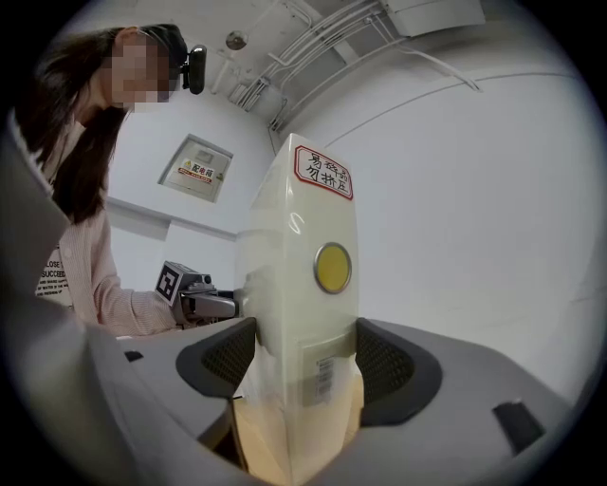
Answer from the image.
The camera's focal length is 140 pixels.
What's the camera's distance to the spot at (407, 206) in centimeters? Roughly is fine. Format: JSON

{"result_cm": 51}

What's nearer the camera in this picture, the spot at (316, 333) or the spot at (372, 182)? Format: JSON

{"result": "spot at (316, 333)"}

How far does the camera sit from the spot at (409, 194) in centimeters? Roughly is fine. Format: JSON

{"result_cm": 51}

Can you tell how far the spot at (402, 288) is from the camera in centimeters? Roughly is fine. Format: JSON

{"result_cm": 47}

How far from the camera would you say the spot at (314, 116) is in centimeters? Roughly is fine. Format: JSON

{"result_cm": 118}

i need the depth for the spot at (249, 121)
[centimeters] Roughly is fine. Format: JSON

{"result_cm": 132}

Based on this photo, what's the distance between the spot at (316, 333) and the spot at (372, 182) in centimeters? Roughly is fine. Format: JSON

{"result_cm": 76}

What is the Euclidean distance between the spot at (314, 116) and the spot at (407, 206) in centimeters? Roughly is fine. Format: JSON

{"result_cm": 137}

